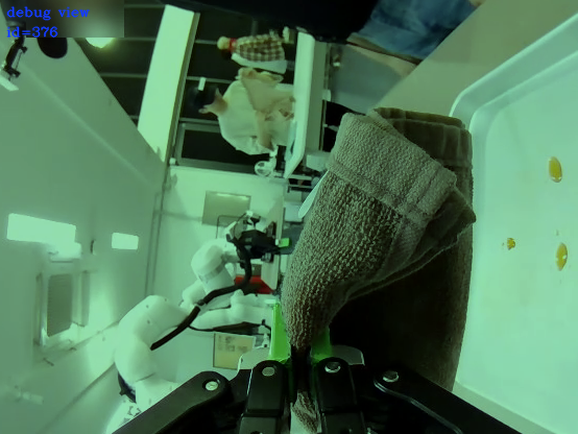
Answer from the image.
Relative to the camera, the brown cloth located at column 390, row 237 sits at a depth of 0.11 m.
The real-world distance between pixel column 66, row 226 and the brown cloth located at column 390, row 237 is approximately 3.24 m.
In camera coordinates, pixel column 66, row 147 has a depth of 2.63 m.
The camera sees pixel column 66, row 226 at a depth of 2.77 m.
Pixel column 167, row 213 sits 5.71 m from the camera.
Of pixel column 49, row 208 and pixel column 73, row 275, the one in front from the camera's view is pixel column 49, row 208.
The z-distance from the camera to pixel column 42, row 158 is 2.31 m.
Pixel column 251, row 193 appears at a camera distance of 5.87 m.
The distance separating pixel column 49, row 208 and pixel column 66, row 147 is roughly 0.51 m.
